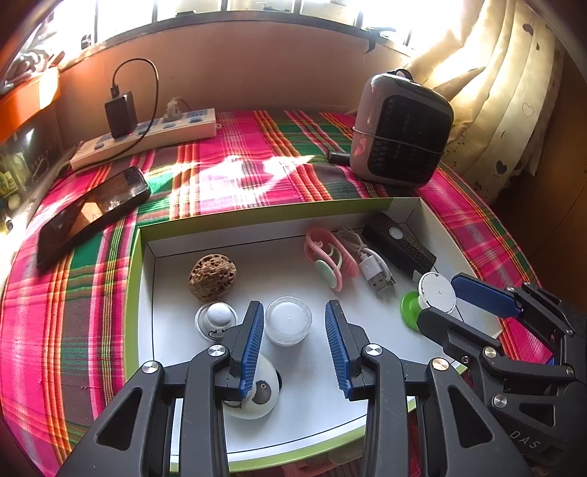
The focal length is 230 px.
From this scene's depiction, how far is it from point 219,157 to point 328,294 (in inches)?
8.09

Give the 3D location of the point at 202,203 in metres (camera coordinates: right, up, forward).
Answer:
(-0.084, 0.043, 0.195)

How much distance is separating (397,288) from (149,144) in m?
0.351

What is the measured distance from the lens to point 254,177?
0.226 m

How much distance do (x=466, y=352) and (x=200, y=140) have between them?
35.8cm

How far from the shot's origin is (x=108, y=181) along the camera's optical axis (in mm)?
191

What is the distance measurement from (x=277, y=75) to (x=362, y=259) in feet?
1.347

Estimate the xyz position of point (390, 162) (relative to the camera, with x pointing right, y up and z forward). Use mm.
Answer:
(108, 96, 221)

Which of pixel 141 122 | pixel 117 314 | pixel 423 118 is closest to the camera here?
pixel 117 314

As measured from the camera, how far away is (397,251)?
162 mm

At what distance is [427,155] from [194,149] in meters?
0.289

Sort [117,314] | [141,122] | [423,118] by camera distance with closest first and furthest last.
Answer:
[117,314], [423,118], [141,122]

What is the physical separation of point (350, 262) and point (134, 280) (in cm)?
14.2

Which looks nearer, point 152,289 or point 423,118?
point 152,289

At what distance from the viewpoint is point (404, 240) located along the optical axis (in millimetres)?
166

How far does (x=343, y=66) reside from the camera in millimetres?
355

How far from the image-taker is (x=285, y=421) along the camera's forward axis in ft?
0.328

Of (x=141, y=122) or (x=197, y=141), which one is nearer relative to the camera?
(x=197, y=141)

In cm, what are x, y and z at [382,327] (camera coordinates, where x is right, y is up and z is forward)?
(6.3, -5.4, 14.4)

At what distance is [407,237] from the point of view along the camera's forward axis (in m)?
0.169

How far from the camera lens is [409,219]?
0.205m

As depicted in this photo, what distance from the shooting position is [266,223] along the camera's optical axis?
0.525ft

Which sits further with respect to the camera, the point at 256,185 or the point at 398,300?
the point at 256,185
